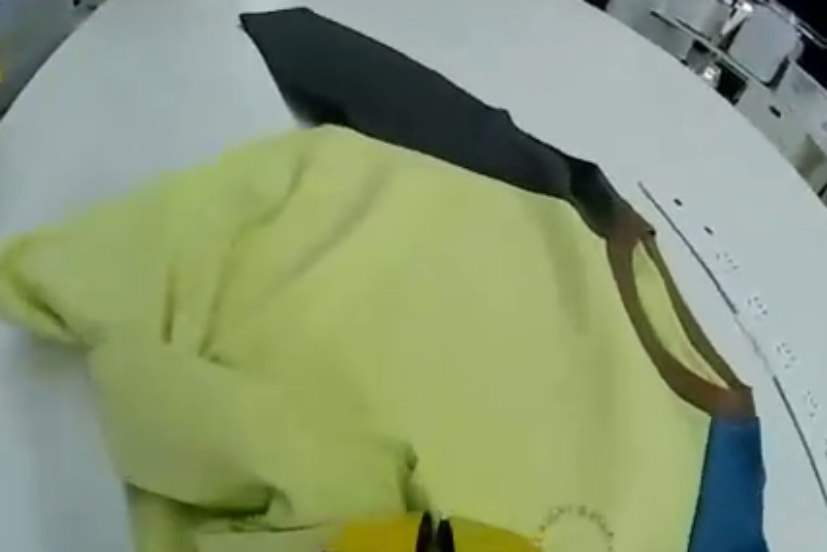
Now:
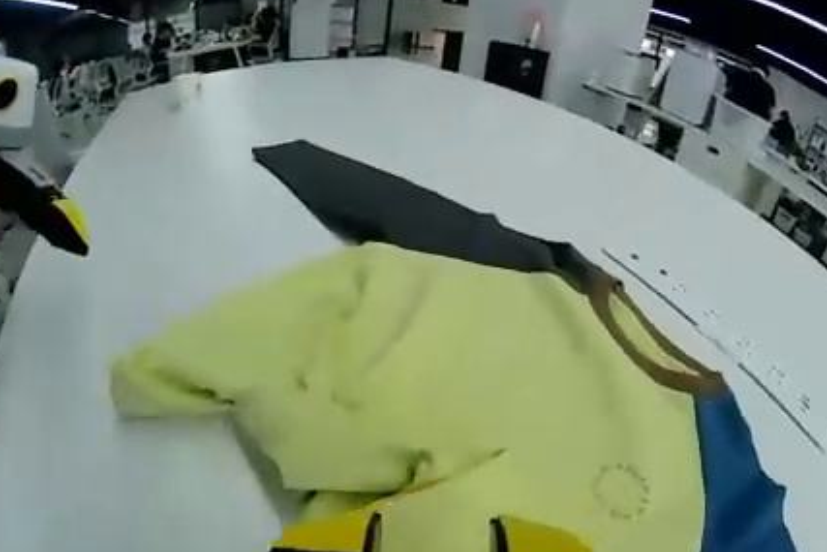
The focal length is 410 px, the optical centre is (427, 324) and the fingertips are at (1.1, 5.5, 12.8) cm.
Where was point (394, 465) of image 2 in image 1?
[248, 467]
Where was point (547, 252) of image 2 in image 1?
[564, 171]
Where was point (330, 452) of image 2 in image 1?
[174, 434]
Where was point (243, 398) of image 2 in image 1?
[94, 336]
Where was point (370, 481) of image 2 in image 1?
[217, 489]
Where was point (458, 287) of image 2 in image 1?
[425, 196]
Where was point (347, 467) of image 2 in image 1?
[192, 462]
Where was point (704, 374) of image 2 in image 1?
[732, 386]
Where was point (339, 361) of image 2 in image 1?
[230, 288]
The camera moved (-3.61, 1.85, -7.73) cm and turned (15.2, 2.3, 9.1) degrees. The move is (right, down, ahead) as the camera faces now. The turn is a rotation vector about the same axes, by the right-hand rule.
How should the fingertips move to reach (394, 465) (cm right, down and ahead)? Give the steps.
In image 1: (248, 467)
Lens distortion: noticeable, but triangulation still works here
With the camera's turn undone = (248, 467) rotated by (-15.2, -2.3, -9.1) degrees = (237, 644)
Disparity in y = 644 - 465 = 179 px
Pixels from centre = 644 - 324 = 320 px
Depth = (focal length · move down - pixels from centre · move ahead) / disparity = (410 · 1.85 - 320 · (-7.73)) / 179 = (758.5 - (-2473.6)) / 179 = 3232.1 / 179 = 18.1 cm
Right of the camera ≈ -1.5 cm
Down from the camera ≈ 6.5 cm
Offset = (right, down, depth) - fingertips = (-1.5, 6.5, 18.1) - (1.1, 5.5, 12.8) = (-2.6, 1.0, 5.3) cm
Between the fingers? no
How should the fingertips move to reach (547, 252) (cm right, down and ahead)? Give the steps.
In image 1: (564, 171)
Lens distortion: too large to triangulate
Depth by eye ≈ 34.6 cm
Right of the camera ≈ 10.5 cm
Down from the camera ≈ -6.3 cm
Offset = (right, down, depth) - fingertips = (10.5, -6.3, 34.6) - (1.1, 5.5, 12.8) = (9.4, -11.8, 21.8) cm
Between the fingers? no
